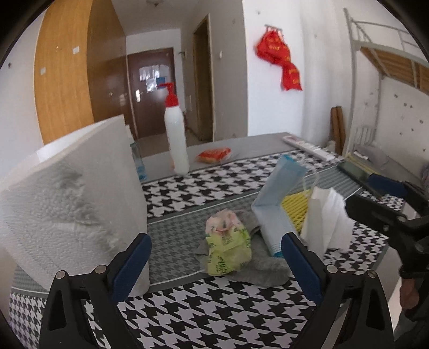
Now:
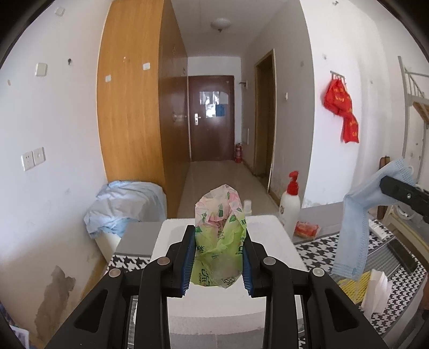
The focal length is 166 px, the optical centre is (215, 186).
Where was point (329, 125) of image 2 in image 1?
[266, 75]
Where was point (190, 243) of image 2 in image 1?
on the gripper
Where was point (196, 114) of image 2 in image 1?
[137, 91]
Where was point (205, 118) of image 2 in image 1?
[147, 93]
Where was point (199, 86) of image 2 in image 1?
[138, 63]
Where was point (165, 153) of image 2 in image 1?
hidden
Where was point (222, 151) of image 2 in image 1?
hidden
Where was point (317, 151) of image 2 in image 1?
[254, 101]
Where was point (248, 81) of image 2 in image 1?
[186, 49]
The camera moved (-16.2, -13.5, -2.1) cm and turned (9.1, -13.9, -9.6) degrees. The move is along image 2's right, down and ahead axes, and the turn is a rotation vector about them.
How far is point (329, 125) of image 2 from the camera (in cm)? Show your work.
Same point in image 1: (266, 75)
Lens distortion: too large to triangulate
Depth by eye ≈ 114.1 cm
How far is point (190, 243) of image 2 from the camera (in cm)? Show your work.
Same point in image 1: it moves with the camera, so can't triangulate
Depth by eye ≈ 9.7 cm
